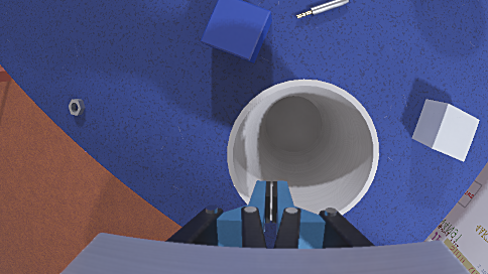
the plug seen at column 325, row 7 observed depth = 0.22m
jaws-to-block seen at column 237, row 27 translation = 0.03m left; 0.10m up; 0.07m forward
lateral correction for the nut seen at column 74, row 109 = left
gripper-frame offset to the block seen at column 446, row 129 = 0.15m right; 0.02m up; 0.07m forward
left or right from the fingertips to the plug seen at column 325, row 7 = right
